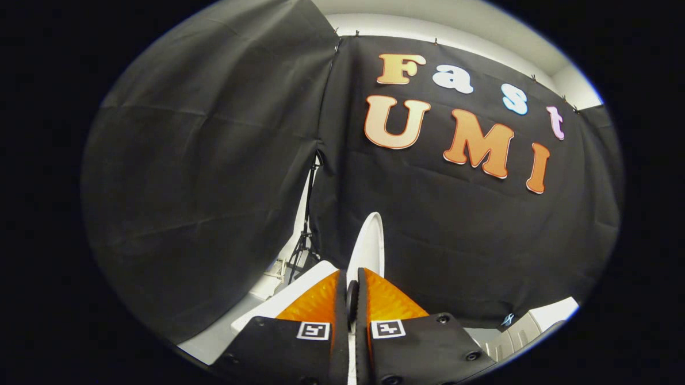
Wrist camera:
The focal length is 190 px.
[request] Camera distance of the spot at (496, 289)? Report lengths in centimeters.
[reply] About 70.5 centimeters.
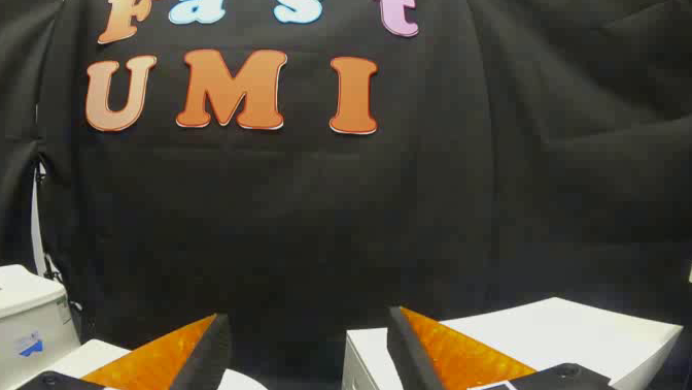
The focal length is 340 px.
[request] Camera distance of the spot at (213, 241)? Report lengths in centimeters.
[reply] About 109.7 centimeters.
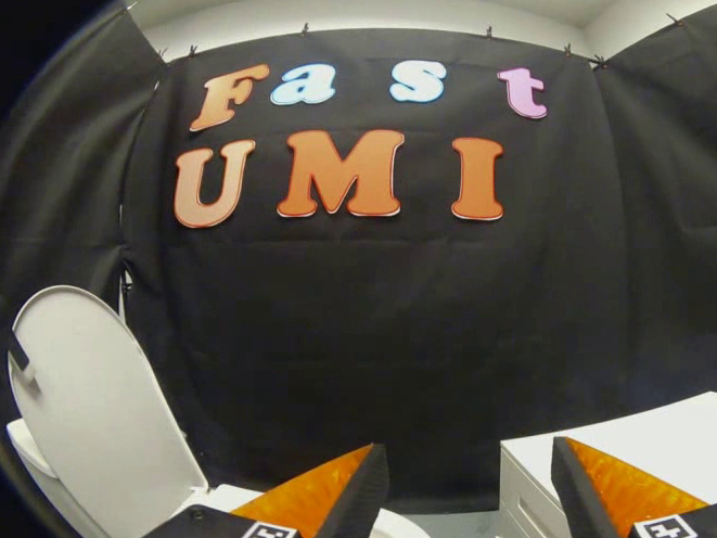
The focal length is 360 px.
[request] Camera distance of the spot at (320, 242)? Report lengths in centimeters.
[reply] About 108.9 centimeters.
